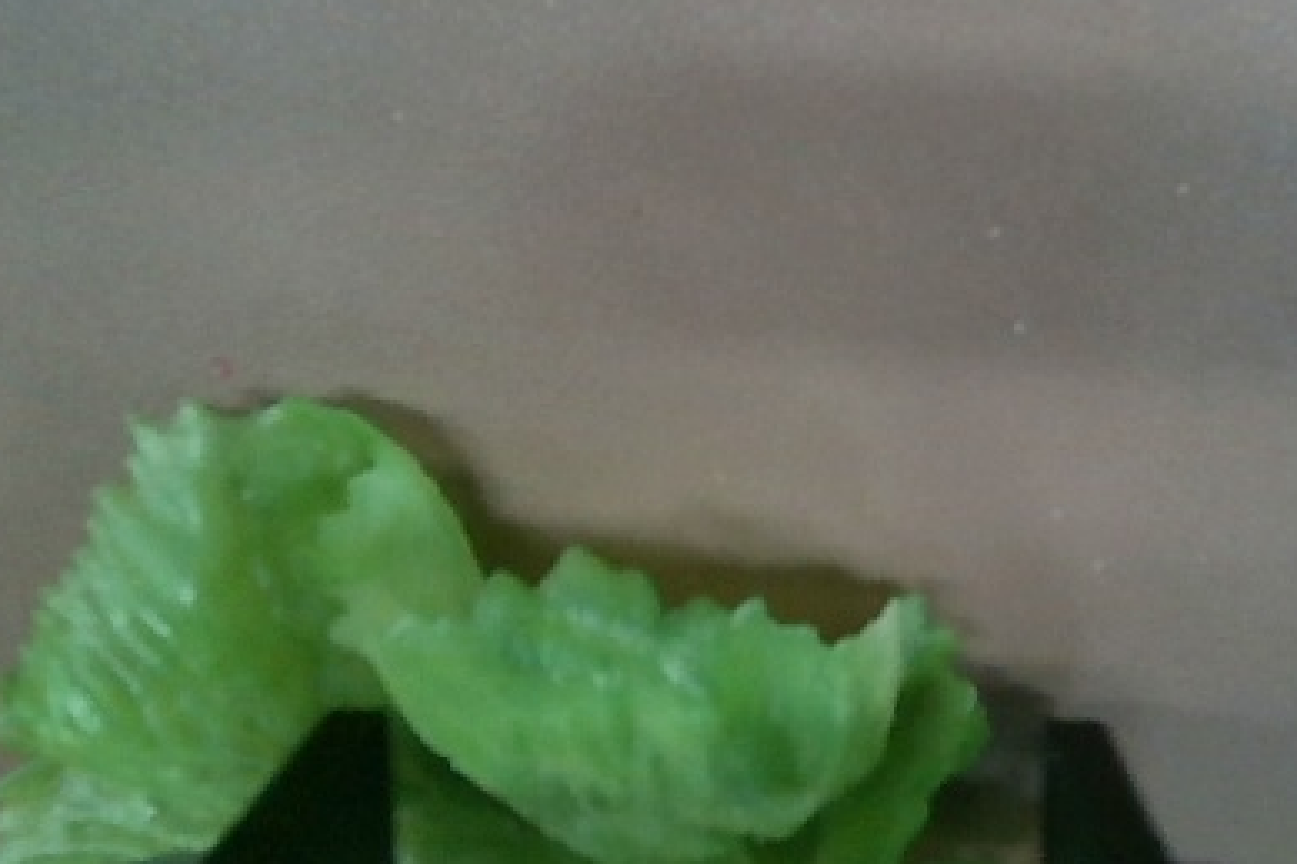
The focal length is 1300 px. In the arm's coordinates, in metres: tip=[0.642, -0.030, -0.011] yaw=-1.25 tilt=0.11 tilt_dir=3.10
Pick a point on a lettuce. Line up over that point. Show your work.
Lettuce: at (645, 828)
Spot straight below the gripper: (730, 765)
Offset right in the picture ≈ -0.006 m
Offset up in the picture ≈ 0.011 m (measured in the arm's xy plane; from this camera angle, the point appears below the landing spot)
Picture right, in the arm's axes = (cos(yaw), sin(yaw)) = (cos(-1.25), sin(-1.25)) = (0.315, -0.949)
Picture up, in the arm's axes = (-sin(yaw), cos(yaw)) = (0.949, 0.315)
Move = offset right · picture right + offset up · picture up = -0.006 · (0.315, -0.949) + 0.011 · (0.949, 0.315) = (0.009, 0.009) m
Target = tip + move = (0.642, -0.030) + (0.009, 0.009) = (0.651, -0.021) m
Distance to move = √(0.009² + 0.009²) = 0.013 m
Already lined up (within 0.02 m)? 0.013 < 0.02, so yes
